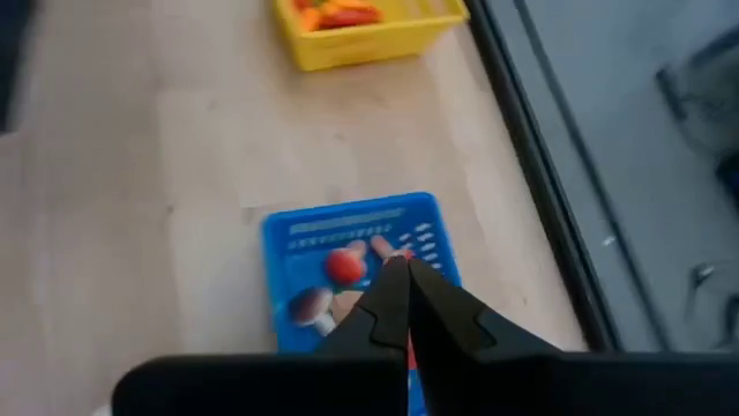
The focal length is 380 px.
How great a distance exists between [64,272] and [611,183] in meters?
1.820

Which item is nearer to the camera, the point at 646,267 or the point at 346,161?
the point at 346,161

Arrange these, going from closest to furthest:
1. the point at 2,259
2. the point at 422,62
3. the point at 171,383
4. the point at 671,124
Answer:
the point at 171,383 < the point at 2,259 < the point at 422,62 < the point at 671,124

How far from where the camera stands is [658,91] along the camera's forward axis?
1.891m

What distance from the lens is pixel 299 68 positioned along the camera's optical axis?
12.35 inches

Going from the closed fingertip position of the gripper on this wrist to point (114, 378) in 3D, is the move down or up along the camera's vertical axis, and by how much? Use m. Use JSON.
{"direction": "down", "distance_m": 0.078}

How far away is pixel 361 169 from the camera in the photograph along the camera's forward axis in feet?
0.988

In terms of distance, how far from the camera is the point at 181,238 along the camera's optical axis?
247 millimetres

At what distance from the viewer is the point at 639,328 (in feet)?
4.510

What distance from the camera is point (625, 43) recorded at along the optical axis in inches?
76.55

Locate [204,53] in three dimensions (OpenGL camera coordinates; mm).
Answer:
(-131, 123, -293)

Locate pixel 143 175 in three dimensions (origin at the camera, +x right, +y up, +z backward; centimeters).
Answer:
(-15.4, 2.4, -25.2)

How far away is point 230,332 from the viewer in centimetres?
23.8

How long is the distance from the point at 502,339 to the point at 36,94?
32.4 centimetres

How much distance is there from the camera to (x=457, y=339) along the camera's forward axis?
0.205 ft

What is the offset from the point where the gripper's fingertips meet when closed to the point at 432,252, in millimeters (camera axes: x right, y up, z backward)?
(30, -10, -141)

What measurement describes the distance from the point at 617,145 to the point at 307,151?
180.8 cm

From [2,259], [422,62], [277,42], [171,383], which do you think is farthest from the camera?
[422,62]

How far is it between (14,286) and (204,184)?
118 mm

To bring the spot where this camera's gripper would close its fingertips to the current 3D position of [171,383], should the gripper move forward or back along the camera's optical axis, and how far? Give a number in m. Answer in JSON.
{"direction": "back", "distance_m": 0.074}

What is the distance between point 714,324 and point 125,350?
2.020 m

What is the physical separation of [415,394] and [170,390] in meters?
0.249

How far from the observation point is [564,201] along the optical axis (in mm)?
330

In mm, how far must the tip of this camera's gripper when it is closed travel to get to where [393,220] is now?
149

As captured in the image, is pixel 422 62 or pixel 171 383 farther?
pixel 422 62

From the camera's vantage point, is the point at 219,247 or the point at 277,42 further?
the point at 277,42

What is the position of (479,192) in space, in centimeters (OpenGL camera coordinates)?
(9.5, 1.5, -32.8)
